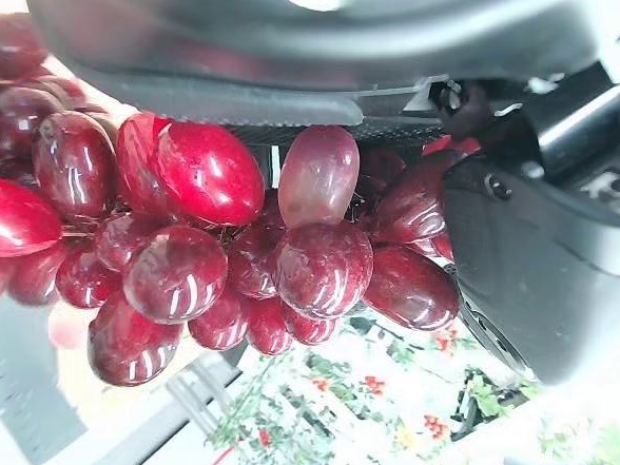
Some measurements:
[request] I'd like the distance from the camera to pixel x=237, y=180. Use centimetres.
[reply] 7 cm
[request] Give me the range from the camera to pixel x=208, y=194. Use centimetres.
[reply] 7 cm
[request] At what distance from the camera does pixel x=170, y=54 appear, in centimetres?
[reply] 5 cm
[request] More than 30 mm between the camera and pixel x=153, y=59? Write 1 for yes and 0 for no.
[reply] 1
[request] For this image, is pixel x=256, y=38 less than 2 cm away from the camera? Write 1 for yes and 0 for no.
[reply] 0
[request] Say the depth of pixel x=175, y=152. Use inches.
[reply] 3 in
